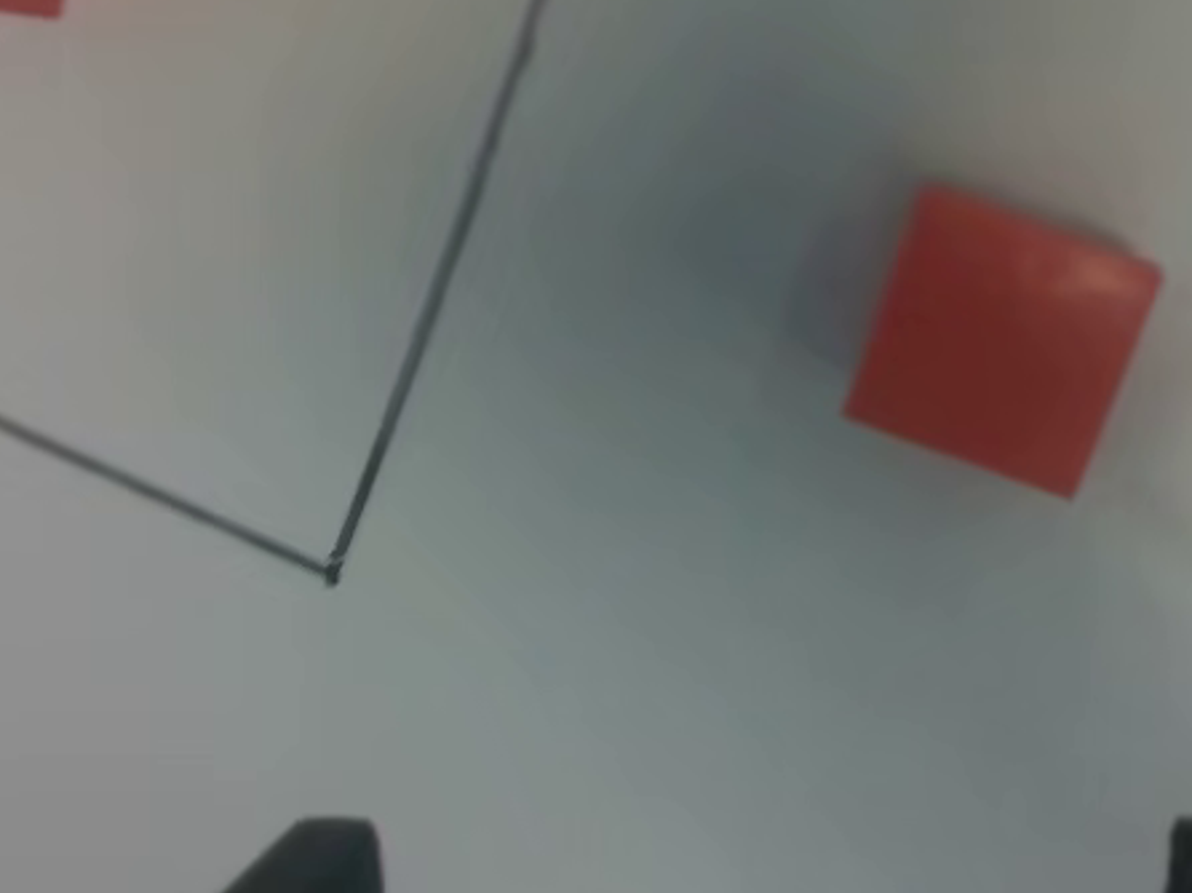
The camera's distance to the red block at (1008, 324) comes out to 25.9 centimetres.
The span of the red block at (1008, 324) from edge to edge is 3.9 centimetres.
